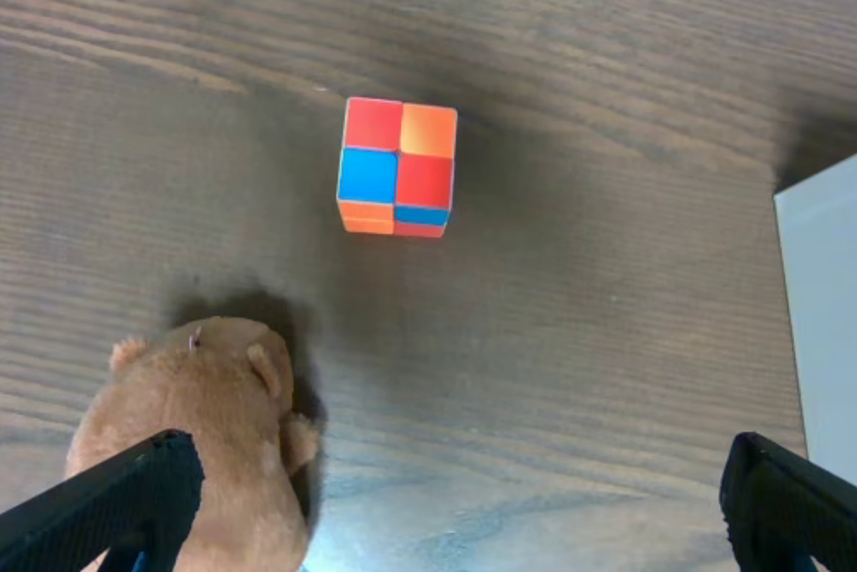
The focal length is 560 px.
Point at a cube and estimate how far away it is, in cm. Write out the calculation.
Position in the image: (393, 190)
Opposite edges: (390, 232), (404, 103)
Span in pixels = √((404 - 390)² + (232 - 103)²) = 130 px
Real span ≈ 6.1 cm
Depth = focal length · real span / span in pixels = 560 · 6.1 / 130 = 26.3 cm
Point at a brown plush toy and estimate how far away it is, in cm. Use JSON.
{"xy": [200, 383], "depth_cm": 19.3}
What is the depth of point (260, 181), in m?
0.28
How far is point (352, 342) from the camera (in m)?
0.27
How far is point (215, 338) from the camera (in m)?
0.21
